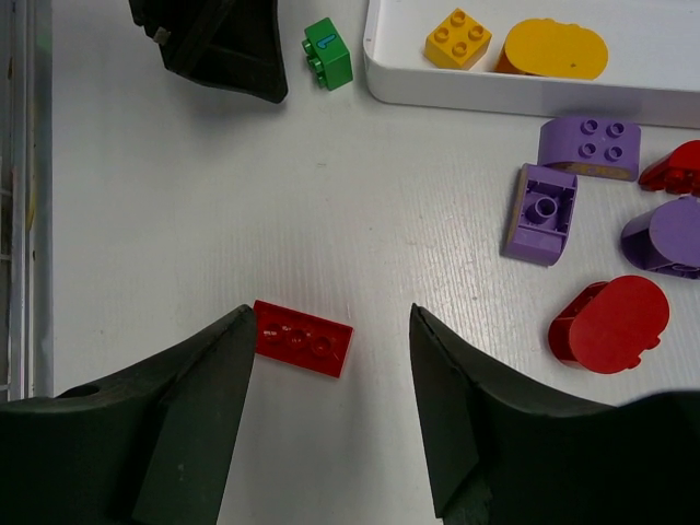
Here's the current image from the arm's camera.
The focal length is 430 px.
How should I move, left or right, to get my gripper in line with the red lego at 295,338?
Left.
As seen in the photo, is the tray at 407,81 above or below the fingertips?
Above.
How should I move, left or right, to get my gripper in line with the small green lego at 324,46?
Left.
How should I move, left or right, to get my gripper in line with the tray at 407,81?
Right.
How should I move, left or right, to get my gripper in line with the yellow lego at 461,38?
Right.
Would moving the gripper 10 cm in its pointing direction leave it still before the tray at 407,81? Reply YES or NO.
YES.
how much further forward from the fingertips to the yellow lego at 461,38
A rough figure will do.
Roughly 22 cm.
